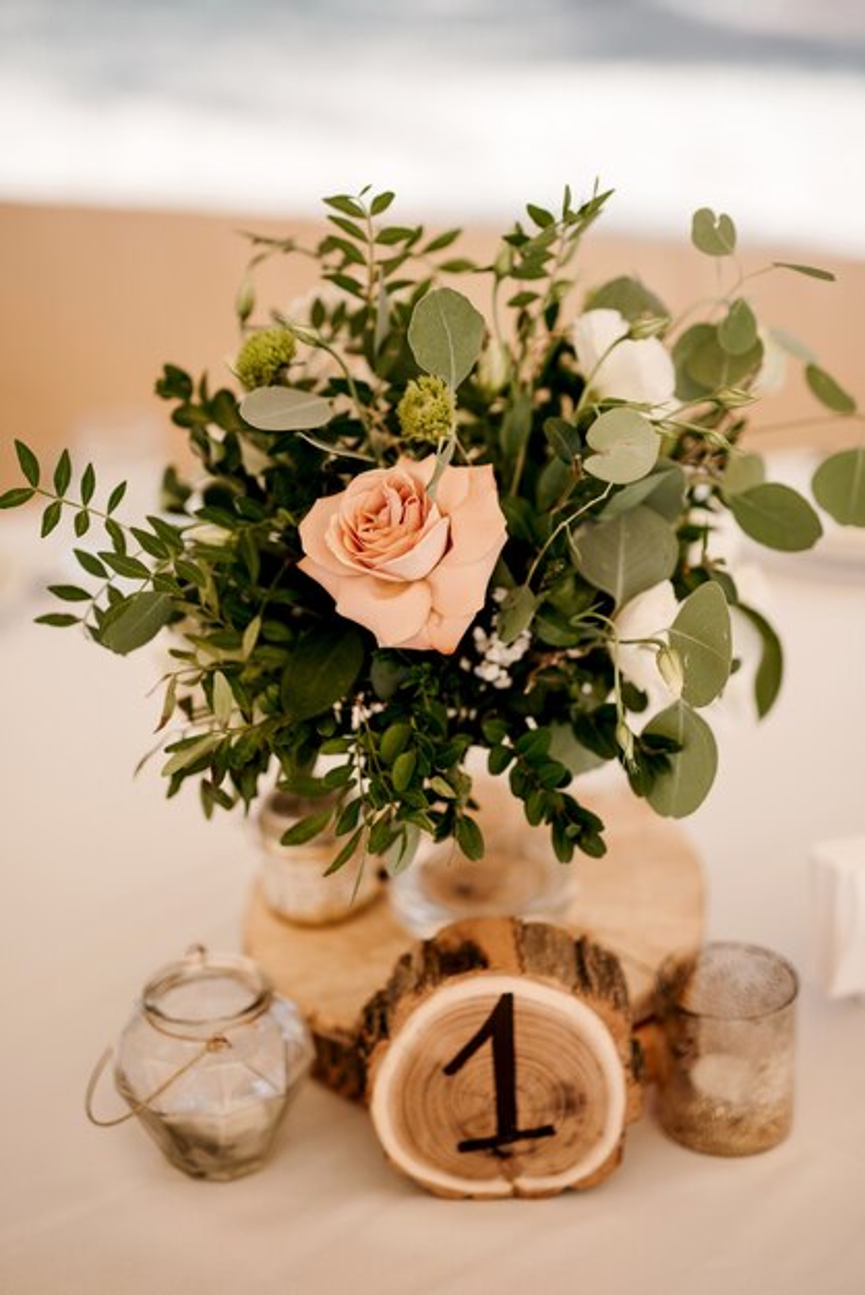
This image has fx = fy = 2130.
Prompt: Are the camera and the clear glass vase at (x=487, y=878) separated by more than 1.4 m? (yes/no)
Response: no

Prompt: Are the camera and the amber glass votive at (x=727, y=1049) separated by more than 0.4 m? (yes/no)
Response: yes

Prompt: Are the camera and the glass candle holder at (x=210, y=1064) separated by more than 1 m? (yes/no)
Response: no

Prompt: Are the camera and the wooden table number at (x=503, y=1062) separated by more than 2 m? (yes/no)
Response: no

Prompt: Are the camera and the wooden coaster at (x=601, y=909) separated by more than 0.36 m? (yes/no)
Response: yes

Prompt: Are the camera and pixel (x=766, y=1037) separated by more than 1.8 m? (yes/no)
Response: no

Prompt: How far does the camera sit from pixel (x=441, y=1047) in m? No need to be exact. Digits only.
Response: 0.74

